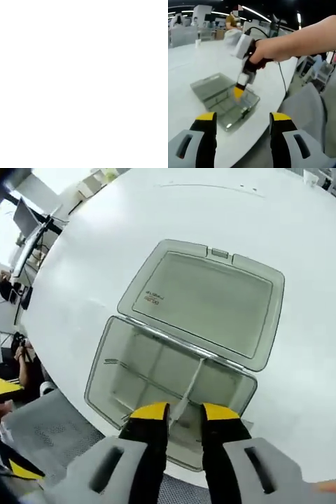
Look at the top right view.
Give me the range from the camera to the box at x=225, y=100. Report lengths in centimeters.
Answer: 30.0
Given the surface at x=230, y=96 and the surface at x=249, y=27, return the one farther from the camera.
Answer: surface at x=249, y=27
Less than 600cm from the camera: is that where the surface at x=221, y=10 is? Return a boolean.
Answer: True
How far does the camera sit from the surface at x=295, y=78 in centimeters?
Answer: 254.2
From where this photo was taken, how far away is the surface at x=244, y=120 in centimeters?
Answer: 25.8
In terms of distance from the camera, by what margin does the surface at x=262, y=76 exceed the surface at x=235, y=104 in centimeters?
Answer: 20.7
Find the real distance, not the image one, between the surface at x=262, y=76 and the box at x=225, y=100. Report lengths in centimeters.
Answer: 28.6
